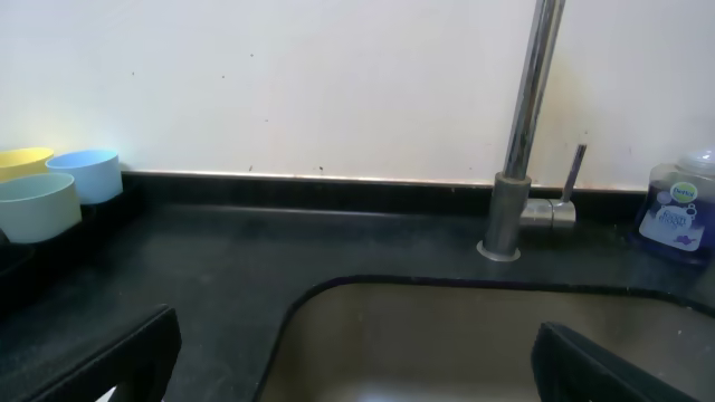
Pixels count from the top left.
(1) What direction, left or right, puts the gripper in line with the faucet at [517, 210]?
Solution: That's right.
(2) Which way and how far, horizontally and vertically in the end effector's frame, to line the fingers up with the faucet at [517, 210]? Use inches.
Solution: The gripper should go 6.8 inches right and 4.7 inches down.
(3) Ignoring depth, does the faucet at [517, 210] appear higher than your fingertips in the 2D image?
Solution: Yes.
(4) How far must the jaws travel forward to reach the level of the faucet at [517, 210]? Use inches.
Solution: About 11.1 inches along the axis.
